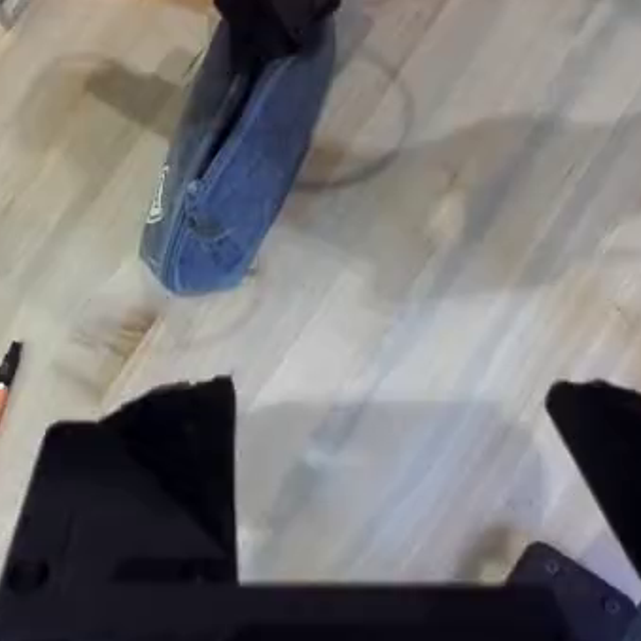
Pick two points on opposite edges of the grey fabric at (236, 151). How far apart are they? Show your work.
True size ≈ 15.1 cm
Endpoints: (183, 293), (270, 63)
Size in pixels = √((270 − 183)² + (293 − 63)²) = 246 px
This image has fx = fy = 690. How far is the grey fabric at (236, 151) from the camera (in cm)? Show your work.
Distance from the camera = focal length × true size ÷ size in pixels = 690 × 15.1 ÷ 246 = 42.4 cm
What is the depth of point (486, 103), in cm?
48.4
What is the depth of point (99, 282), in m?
0.50
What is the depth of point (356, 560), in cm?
44.8
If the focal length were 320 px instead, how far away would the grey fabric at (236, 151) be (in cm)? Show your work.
Distance from the camera = focal length × true size ÷ size in pixels = 320 × 15.1 ÷ 246 = 19.6 cm
